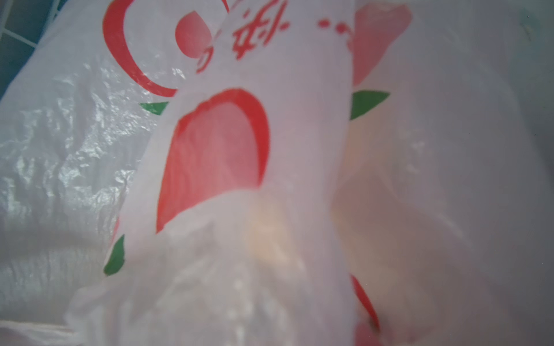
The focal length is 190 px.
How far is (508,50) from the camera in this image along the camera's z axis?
0.174m

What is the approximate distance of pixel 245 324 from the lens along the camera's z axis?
69 millimetres

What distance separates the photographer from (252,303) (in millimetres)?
72

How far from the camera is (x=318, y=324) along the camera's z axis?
0.074 meters

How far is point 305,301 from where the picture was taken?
0.248 ft

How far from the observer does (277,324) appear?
68 millimetres
